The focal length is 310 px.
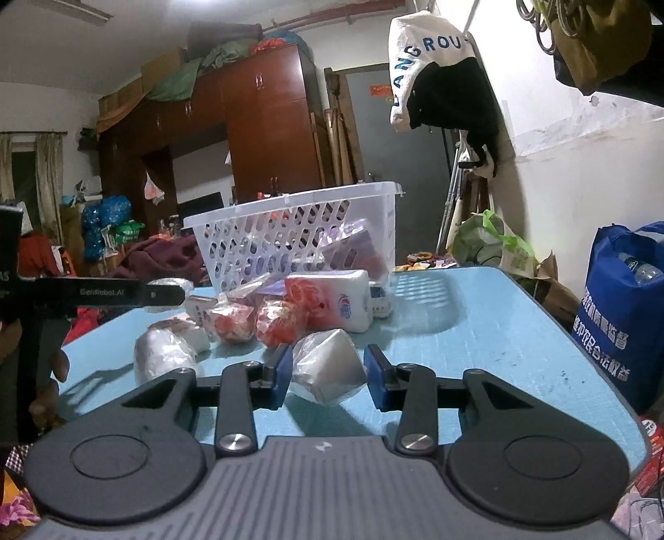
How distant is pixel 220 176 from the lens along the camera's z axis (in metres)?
3.030

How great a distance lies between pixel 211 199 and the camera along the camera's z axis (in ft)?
9.573

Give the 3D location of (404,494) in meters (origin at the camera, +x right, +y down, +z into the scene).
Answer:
(0.013, 0.037, 0.043)

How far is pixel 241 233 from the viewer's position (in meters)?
0.359

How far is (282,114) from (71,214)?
2.649 metres

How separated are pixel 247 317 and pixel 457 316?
19.6 cm

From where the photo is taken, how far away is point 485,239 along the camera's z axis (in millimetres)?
862

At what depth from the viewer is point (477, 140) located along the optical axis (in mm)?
1123

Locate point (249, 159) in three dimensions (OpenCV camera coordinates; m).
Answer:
(-0.689, -1.013, 2.454)

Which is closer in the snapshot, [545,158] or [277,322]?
[277,322]

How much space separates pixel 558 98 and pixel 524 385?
848 millimetres

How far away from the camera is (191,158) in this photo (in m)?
3.040

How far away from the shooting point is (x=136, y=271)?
1016 millimetres

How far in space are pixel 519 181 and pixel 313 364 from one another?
1.224 metres

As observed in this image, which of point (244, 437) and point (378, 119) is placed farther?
point (378, 119)

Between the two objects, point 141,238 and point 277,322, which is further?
point 141,238

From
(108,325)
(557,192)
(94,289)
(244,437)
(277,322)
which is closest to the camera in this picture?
(244,437)

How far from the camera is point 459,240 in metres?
0.861

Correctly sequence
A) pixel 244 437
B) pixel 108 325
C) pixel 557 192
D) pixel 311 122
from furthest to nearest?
pixel 311 122 > pixel 557 192 > pixel 108 325 > pixel 244 437

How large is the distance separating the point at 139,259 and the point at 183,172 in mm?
2535

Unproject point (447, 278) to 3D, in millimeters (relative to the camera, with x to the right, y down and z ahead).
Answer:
(154, 1, 384)

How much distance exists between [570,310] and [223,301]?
707 millimetres

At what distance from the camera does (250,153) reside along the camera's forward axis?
2435 millimetres
